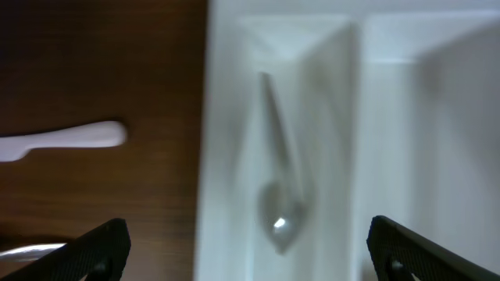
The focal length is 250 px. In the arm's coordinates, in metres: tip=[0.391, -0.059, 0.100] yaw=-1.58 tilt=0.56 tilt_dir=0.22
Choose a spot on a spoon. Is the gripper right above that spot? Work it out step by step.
Spoon: pixel (282, 207)
Spot straight below the gripper: (268, 195)
Gap right in the picture ~ 0.011 m
Gap up in the picture ~ -0.009 m
Picture right, in the arm's axes = (cos(yaw), sin(yaw)) = (cos(-1.58), sin(-1.58)) = (-0.009, -1.000)
Picture up, in the arm's axes = (-sin(yaw), cos(yaw)) = (1.000, -0.009)
Move = gap right * picture right + gap up * picture up = 0.011 * (-0.009, -1.000) + (-0.009) * (1.000, -0.009) = (-0.009, -0.011) m
Target = tip + move = (0.391, -0.059) + (-0.009, -0.011) = (0.382, -0.070) m
Distance to move = sqrt((-0.009)**2 + (-0.011)**2) = 0.014 m
Lined up (within 0.02 m)? 0.014 < 0.02, so yes
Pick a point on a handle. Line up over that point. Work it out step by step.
Handle: pixel (101, 133)
Spot straight below the gripper: (268, 195)
Gap right in the picture ~ -0.146 m
Gap up in the picture ~ 0.050 m
Picture right, in the arm's axes = (cos(yaw), sin(yaw)) = (cos(-1.58), sin(-1.58)) = (-0.009, -1.000)
Picture up, in the arm's axes = (-sin(yaw), cos(yaw)) = (1.000, -0.009)
Move = gap right * picture right + gap up * picture up = -0.146 * (-0.009, -1.000) + 0.050 * (1.000, -0.009) = (0.051, 0.146) m
Target = tip + move = (0.391, -0.059) + (0.051, 0.146) = (0.442, 0.087) m
Distance to move = sqrt(0.051**2 + 0.146**2) = 0.155 m
Already lined up (within 0.02 m)? 0.155 >= 0.02, so no
